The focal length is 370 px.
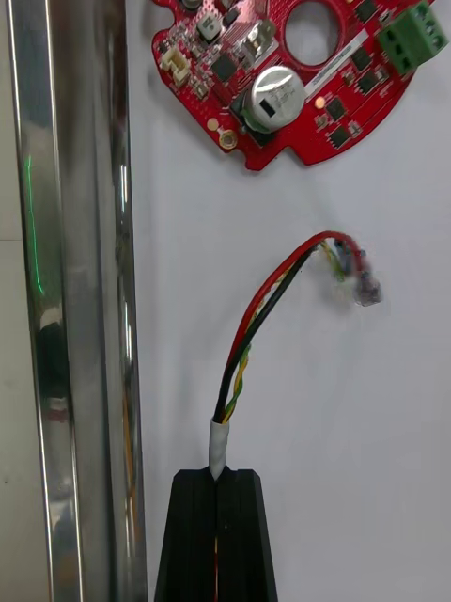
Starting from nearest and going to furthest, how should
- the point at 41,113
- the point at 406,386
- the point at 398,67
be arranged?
the point at 41,113
the point at 398,67
the point at 406,386

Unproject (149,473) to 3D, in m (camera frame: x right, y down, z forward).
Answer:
(-0.027, 0.069, 0.147)

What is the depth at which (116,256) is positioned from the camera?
12.8 cm

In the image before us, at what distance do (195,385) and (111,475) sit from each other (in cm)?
4.4

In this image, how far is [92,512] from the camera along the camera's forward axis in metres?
0.125

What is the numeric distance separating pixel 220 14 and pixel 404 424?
160 mm

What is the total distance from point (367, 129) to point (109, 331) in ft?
0.373

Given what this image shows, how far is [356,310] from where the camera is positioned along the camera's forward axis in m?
0.140

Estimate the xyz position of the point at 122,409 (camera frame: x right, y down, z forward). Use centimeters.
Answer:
(-3.5, 4.0, 13.7)

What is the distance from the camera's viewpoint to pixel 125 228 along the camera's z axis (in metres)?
0.129

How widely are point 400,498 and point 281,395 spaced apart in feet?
0.234

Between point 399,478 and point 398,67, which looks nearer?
point 398,67

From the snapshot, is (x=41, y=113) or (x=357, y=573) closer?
(x=41, y=113)

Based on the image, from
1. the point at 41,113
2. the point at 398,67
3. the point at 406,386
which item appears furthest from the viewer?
the point at 406,386

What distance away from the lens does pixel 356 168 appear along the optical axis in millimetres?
131

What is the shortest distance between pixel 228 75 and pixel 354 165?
5.3cm

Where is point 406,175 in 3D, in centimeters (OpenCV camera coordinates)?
(6.8, -4.5, 13.3)

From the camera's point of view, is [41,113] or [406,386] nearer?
[41,113]

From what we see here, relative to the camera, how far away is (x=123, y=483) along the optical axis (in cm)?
14.1

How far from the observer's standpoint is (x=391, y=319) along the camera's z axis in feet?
0.465

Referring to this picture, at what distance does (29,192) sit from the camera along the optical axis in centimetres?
10.0

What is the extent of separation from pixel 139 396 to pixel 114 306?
0.123 ft

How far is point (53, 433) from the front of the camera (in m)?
0.114
